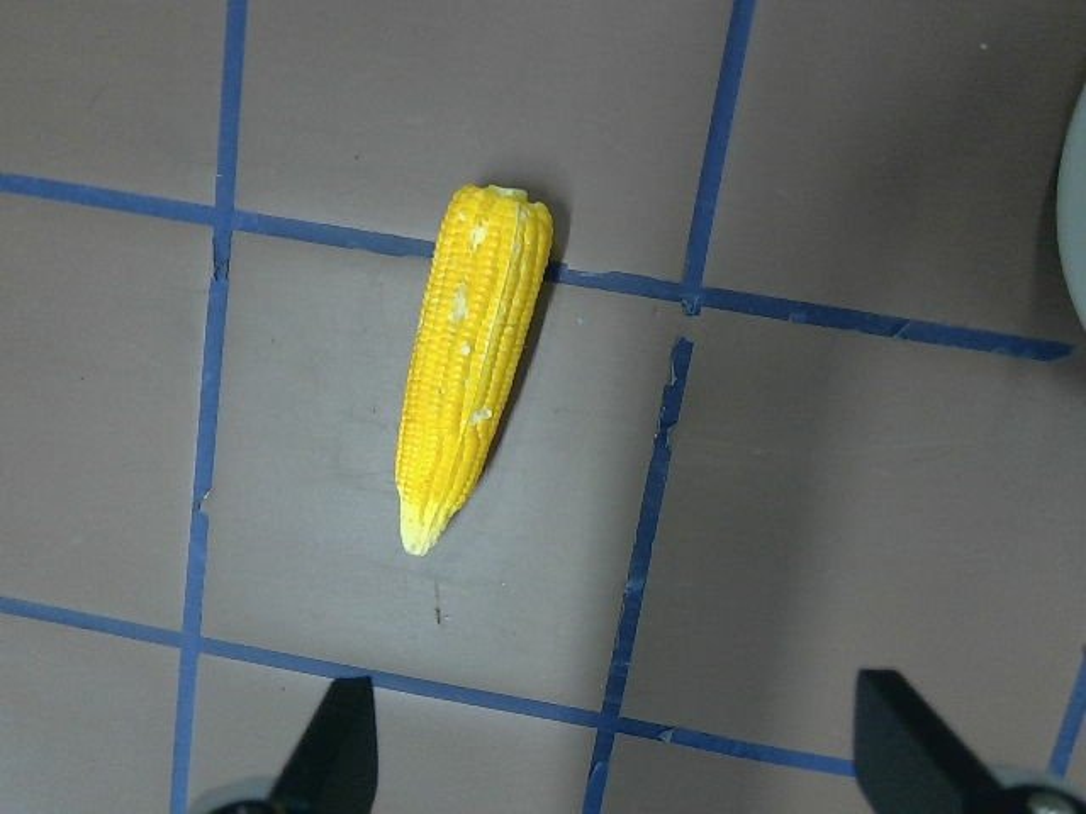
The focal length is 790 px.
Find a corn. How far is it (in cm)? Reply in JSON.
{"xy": [467, 390], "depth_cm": 35.9}
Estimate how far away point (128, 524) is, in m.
0.433
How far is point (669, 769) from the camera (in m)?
0.436
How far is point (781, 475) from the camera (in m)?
0.399
